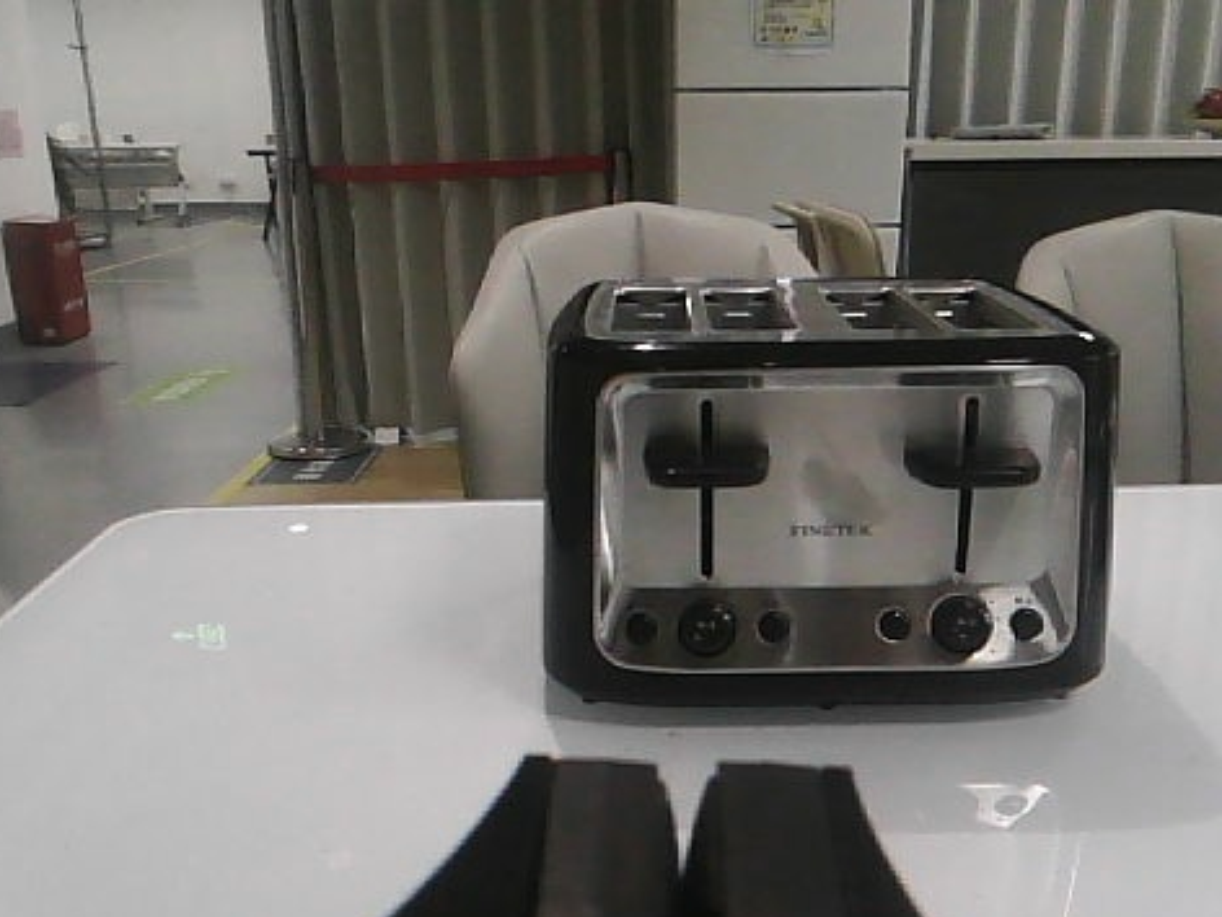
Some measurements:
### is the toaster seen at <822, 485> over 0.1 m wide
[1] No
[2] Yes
[2] Yes

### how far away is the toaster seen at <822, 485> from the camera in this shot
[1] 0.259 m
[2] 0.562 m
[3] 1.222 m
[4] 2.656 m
[2] 0.562 m

